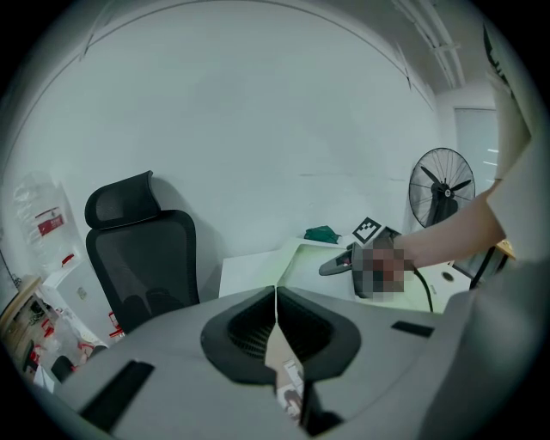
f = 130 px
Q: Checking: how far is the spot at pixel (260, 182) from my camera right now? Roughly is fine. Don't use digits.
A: five hundred seven millimetres
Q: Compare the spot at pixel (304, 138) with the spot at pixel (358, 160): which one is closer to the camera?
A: the spot at pixel (304, 138)
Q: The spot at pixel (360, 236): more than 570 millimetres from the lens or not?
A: no
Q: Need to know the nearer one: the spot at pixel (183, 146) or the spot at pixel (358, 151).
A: the spot at pixel (183, 146)
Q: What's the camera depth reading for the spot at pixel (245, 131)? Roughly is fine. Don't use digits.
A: four hundred twenty-nine millimetres
